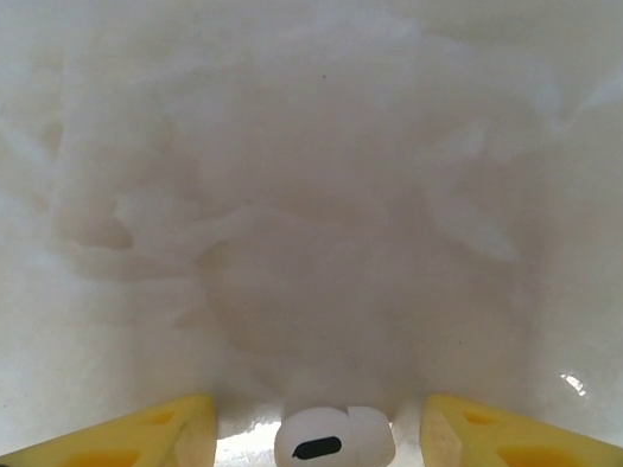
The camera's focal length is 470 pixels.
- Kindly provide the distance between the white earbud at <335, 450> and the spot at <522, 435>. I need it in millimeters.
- They're about 31 millimeters apart.
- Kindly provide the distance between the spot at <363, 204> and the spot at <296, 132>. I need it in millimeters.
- They're about 17 millimeters apart.
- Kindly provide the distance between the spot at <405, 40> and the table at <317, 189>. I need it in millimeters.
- They're about 29 millimeters apart.
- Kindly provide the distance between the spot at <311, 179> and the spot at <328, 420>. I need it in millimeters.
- They're about 44 millimeters apart.
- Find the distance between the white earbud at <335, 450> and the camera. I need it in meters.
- Approximately 0.081 meters.
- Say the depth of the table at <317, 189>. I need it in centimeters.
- 8.3 centimeters, roughly.
